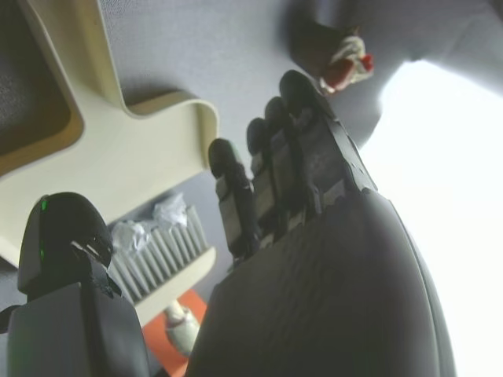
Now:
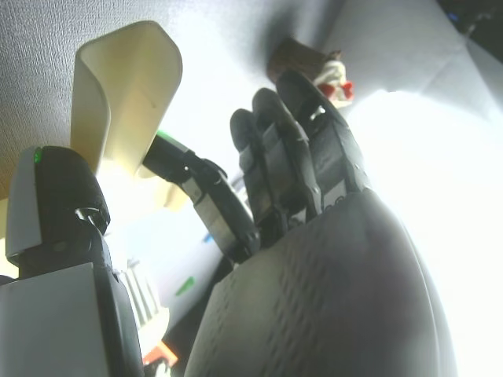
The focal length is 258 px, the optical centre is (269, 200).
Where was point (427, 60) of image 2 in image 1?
[450, 23]
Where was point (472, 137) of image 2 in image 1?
out of view
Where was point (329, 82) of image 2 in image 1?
[348, 56]
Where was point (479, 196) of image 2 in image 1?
out of view
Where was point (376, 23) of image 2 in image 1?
out of view
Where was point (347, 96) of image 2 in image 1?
[367, 68]
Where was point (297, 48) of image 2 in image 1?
[317, 29]
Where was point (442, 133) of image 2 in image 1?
[471, 95]
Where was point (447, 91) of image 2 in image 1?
[473, 51]
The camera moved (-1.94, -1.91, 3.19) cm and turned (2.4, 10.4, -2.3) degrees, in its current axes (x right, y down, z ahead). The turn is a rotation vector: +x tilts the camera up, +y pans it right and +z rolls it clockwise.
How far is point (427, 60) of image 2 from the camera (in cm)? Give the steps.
Match in image 1: (450, 23)
Lens distortion: small
With the camera's turn undone = (450, 23) rotated by (-2.4, -10.4, 2.3) degrees = (390, 61)
Shift in x = 390 - 427 = -37 px
Pixels from centre = 390 - 269 = 121 px
Depth = (focal length × move right - pixels from centre × move ahead) / shift = (258 × (-1.94) - 121 × 3.19) / (-37) = (-500.52 - 385.99) / (-37) = -886.51 / (-37) = 24.0 cm
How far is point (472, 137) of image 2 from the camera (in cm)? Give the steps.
Match in image 1: out of view, so can't triangulate
Estimated depth ≈ 25.8 cm
